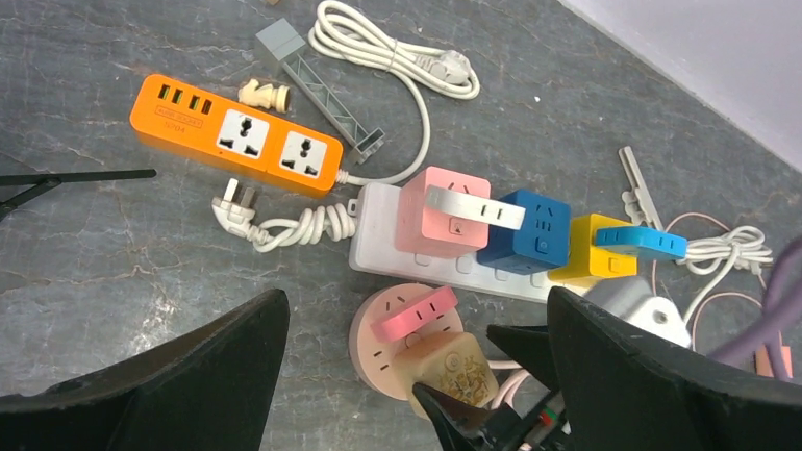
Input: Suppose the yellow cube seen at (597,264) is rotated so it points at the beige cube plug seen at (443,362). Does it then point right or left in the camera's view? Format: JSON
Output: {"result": "left"}
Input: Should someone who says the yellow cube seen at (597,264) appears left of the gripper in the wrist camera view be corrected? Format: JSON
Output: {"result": "yes"}
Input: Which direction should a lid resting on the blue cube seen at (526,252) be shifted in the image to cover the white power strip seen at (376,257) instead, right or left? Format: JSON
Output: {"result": "left"}
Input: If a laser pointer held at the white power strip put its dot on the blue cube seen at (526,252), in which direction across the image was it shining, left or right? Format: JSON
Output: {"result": "right"}
